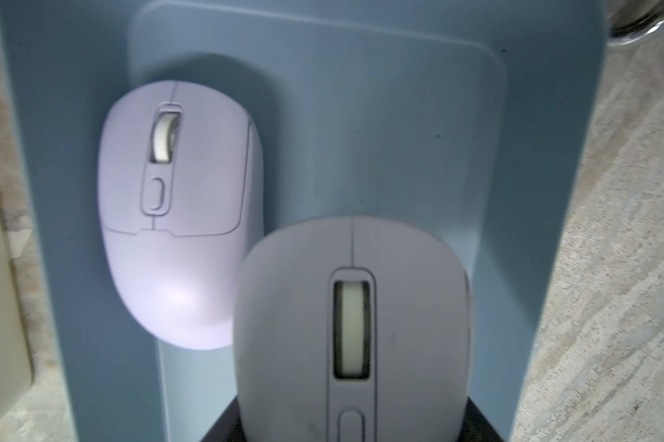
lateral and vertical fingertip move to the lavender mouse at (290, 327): Left: 1 centimeter, up: 4 centimeters
